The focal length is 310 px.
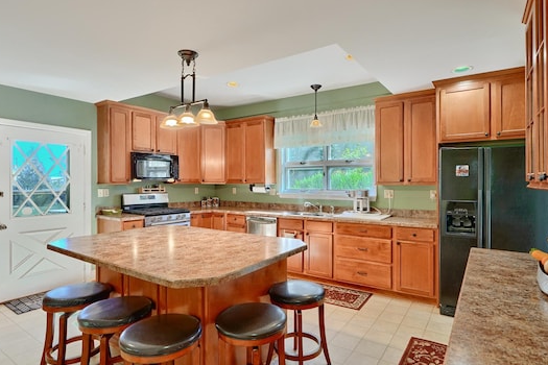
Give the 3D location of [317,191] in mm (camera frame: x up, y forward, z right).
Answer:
(-138, 4668, 675)

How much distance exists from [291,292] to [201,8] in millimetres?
1894

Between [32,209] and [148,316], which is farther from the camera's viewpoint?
[32,209]

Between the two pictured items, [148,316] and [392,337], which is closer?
[148,316]

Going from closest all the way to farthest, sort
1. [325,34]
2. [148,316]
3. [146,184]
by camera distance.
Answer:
[148,316] < [325,34] < [146,184]

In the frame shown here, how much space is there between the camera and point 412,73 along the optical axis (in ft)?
9.67

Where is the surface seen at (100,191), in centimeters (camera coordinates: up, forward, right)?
(-12, 430, -236)

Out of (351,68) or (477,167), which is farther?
(351,68)

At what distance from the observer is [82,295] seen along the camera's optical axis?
202cm

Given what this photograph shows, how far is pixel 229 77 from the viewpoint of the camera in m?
3.94

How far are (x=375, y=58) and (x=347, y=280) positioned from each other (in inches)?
97.4

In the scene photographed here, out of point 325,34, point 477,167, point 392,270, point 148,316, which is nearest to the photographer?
point 148,316

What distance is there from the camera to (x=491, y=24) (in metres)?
2.04

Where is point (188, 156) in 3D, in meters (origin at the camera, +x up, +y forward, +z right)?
(0.41, 5.00, -1.36)

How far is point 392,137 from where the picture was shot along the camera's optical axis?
3.68m

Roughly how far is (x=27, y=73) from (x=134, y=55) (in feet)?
4.23

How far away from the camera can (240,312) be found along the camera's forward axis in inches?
67.7

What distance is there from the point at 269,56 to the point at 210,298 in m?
1.99

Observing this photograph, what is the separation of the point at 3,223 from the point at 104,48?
2.41 meters

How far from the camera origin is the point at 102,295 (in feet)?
6.93

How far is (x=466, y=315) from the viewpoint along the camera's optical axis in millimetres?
1079

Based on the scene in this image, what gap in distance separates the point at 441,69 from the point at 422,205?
1661mm

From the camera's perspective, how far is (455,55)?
2.54 m
